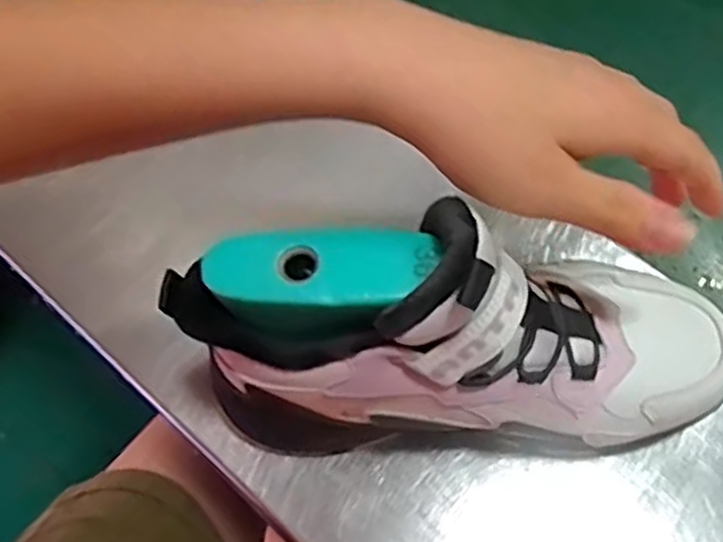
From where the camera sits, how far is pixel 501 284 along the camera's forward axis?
27.5 cm

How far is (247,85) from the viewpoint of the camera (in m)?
0.24

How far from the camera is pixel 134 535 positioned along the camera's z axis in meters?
0.57

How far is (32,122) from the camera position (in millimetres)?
272

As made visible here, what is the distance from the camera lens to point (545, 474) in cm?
37.4

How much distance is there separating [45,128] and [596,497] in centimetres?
29.4

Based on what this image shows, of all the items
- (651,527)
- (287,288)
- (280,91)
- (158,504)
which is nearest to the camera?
(280,91)

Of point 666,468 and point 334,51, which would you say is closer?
point 334,51

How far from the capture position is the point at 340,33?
9.92 inches

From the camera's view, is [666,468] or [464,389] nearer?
[464,389]

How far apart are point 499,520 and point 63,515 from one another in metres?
0.36

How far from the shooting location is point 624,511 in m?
0.36

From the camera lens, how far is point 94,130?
0.28 m

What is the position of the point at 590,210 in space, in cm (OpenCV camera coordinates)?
(8.3, -2.2, 26.1)

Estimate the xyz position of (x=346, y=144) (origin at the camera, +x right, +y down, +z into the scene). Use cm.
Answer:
(-0.8, -8.6, 50.2)

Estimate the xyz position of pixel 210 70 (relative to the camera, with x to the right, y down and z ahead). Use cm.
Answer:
(-4.7, -6.4, 24.2)

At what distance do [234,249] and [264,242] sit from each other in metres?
0.01

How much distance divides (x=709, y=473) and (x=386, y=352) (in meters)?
0.20

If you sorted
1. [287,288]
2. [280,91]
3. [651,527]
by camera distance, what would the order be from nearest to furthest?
[280,91] < [287,288] < [651,527]

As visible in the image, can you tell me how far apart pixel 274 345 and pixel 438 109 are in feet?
0.37

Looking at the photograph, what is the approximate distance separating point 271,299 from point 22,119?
104mm

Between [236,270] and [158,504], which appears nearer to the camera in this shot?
[236,270]

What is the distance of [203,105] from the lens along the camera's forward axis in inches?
10.02
